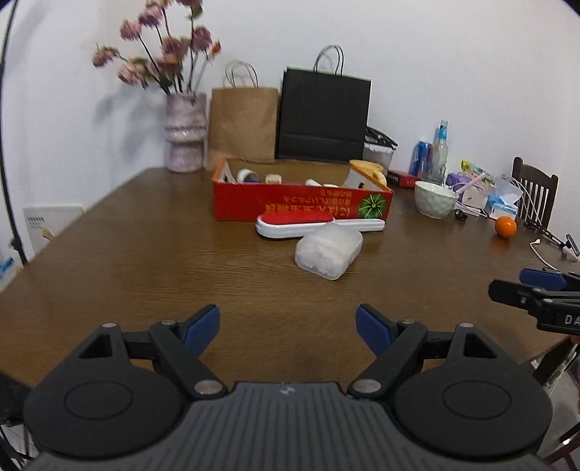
**Of the two, the spot at (332, 84) and the spot at (140, 353), which is closest to the camera?
[A] the spot at (332, 84) [B] the spot at (140, 353)**
B

**Where along the depth axis is the spot at (503, 343), counting from the camera?
[A] 4 inches [B] 20 inches [C] 9 inches**
C

**Nearer to camera: the spot at (145, 220), or the spot at (174, 88)?
[A] the spot at (174, 88) [B] the spot at (145, 220)**
B

**Estimate depth: the spot at (248, 275).
[A] 8 inches [B] 22 inches [C] 13 inches**
C

**Please determine how far apart the spot at (492, 394) and the spot at (140, 353) are.
[A] 5 inches [B] 3 inches [C] 7 inches**
A

